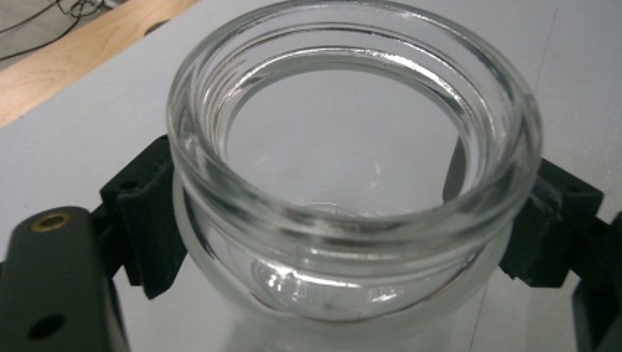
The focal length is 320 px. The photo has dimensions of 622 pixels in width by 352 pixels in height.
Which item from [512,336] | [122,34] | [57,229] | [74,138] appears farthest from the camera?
[122,34]

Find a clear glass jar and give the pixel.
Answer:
[352,169]

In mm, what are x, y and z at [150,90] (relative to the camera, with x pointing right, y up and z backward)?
(-120, 64, -237)

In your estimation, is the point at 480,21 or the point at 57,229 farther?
the point at 480,21

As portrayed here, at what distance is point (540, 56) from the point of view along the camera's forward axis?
0.26 m

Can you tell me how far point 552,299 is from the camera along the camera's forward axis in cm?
14.7

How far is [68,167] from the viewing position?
0.634 ft

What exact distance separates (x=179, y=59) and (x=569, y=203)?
0.27 metres

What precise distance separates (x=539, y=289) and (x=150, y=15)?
0.42m

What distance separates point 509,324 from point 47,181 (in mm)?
257

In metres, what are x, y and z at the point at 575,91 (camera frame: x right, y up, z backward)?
(0.193, 0.062, -0.231)

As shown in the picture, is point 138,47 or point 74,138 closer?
point 74,138

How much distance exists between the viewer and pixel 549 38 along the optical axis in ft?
0.88

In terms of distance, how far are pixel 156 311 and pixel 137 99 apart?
0.514 feet

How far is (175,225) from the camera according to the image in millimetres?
85

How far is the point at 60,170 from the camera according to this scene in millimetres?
192

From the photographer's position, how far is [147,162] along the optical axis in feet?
0.27

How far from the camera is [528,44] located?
265mm
